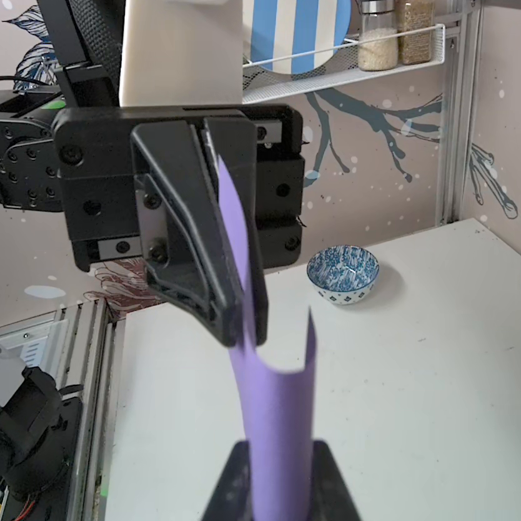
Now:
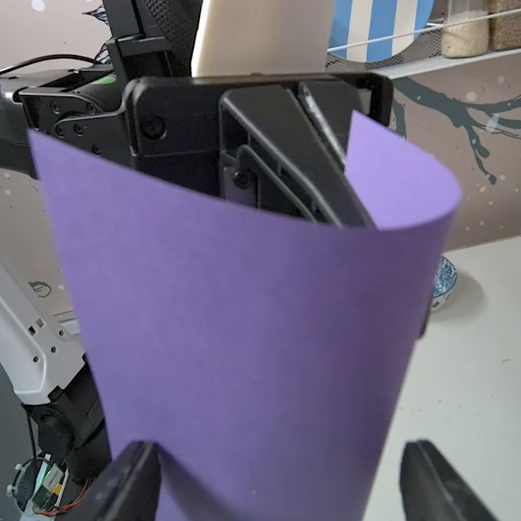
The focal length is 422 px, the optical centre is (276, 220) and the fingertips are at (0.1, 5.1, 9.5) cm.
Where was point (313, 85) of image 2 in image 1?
[214, 122]
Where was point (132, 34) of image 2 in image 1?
[79, 61]
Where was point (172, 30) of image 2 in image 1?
[109, 62]
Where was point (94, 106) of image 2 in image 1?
[47, 131]
